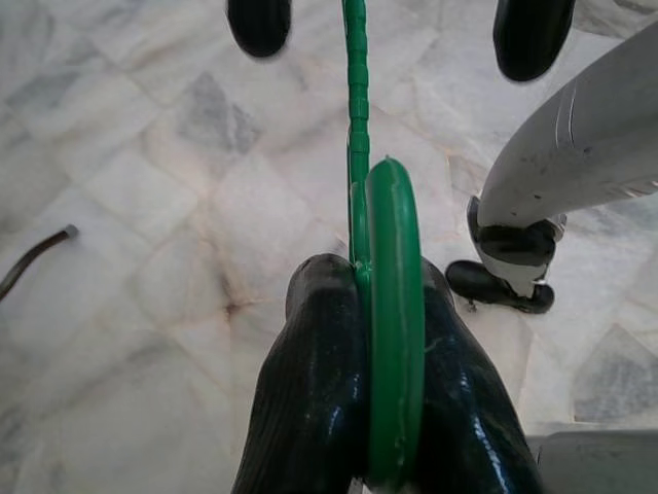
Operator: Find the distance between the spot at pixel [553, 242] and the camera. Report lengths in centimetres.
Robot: approximately 43.1 cm
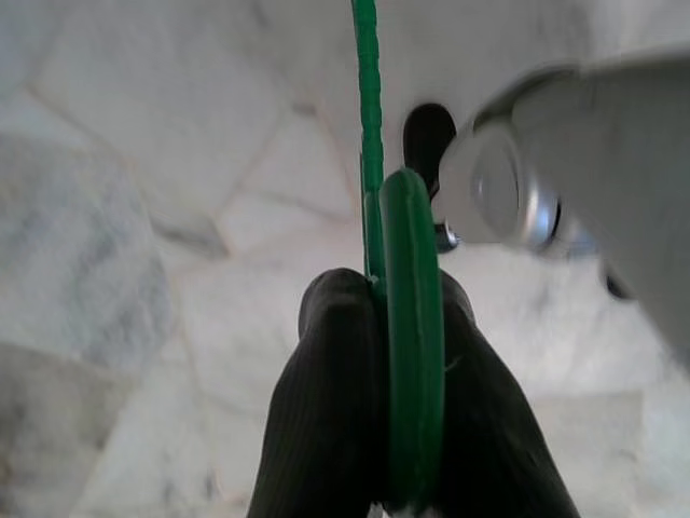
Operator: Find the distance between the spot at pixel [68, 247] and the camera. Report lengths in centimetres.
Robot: approximately 64.6 cm
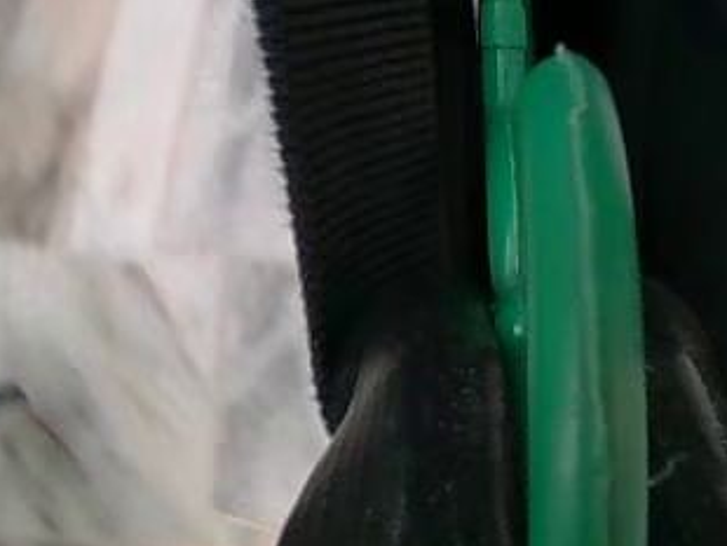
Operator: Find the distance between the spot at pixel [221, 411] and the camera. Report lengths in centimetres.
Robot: approximately 98.7 cm
